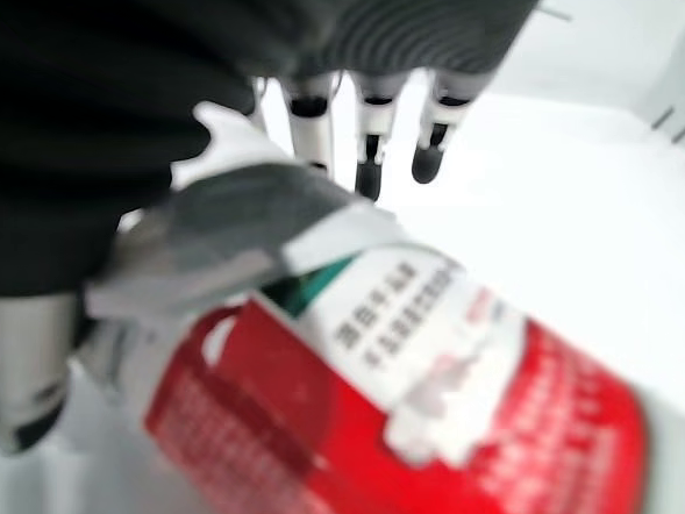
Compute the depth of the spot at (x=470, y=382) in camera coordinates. 2.4 inches.
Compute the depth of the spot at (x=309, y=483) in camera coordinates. 2.2 inches.
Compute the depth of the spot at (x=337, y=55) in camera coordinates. 3.0 inches.
